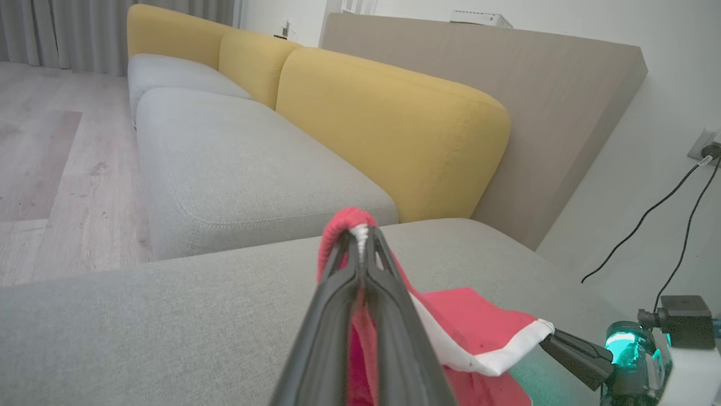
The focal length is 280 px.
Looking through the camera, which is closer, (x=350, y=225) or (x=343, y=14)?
(x=350, y=225)

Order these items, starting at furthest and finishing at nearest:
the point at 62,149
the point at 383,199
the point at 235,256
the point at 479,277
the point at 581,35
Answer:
1. the point at 62,149
2. the point at 581,35
3. the point at 383,199
4. the point at 479,277
5. the point at 235,256

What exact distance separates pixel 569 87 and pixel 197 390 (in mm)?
1034

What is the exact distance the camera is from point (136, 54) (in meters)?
1.960

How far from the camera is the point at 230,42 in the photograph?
1.996 metres

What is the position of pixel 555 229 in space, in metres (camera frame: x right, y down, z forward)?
(0.740, 0.054, 1.028)

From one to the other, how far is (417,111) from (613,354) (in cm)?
69.2

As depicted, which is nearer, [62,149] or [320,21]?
[62,149]

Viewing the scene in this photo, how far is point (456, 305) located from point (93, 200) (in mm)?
1258

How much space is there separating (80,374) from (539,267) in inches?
28.23

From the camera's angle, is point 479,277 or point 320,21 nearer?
point 479,277

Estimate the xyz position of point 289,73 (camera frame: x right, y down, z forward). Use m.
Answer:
(-0.351, -0.702, 1.352)

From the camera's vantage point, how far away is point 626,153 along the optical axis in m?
0.852

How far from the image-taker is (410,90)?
32.32 inches

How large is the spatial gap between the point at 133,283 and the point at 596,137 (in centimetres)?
109.2

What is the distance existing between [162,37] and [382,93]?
2.147 metres

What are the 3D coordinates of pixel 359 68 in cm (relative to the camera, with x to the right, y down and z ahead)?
(-0.3, -54.1, 100.7)

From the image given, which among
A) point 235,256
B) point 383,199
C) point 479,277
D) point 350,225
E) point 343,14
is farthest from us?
point 343,14

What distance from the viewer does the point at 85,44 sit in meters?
2.353

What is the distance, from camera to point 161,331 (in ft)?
0.808

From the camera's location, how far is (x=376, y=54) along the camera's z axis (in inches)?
51.83

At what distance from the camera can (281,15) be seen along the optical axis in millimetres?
2042

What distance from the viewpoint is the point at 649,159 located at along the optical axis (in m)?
0.812
